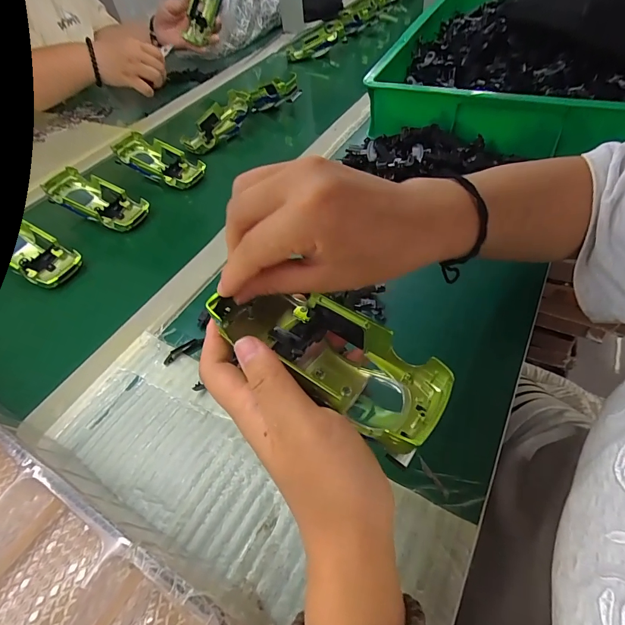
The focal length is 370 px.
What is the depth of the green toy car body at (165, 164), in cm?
53.6
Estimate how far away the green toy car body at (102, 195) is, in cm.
48.2
